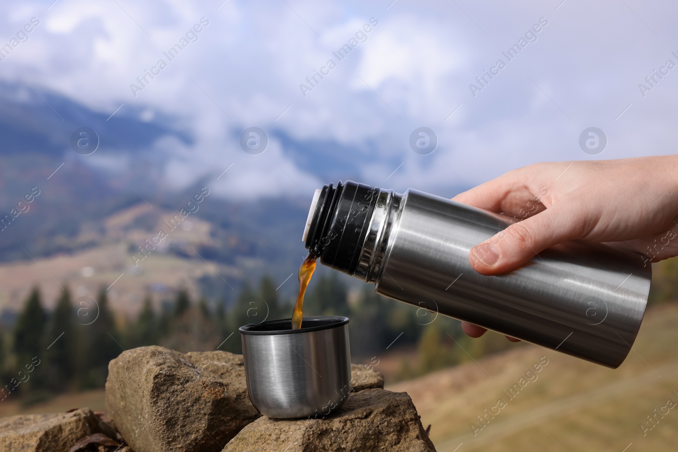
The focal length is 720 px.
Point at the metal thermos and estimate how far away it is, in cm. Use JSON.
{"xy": [450, 287], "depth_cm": 46.7}
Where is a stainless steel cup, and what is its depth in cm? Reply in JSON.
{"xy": [298, 366], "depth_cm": 45.4}
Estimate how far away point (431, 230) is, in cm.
46.3
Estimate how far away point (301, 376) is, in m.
0.456
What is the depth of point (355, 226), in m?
0.458
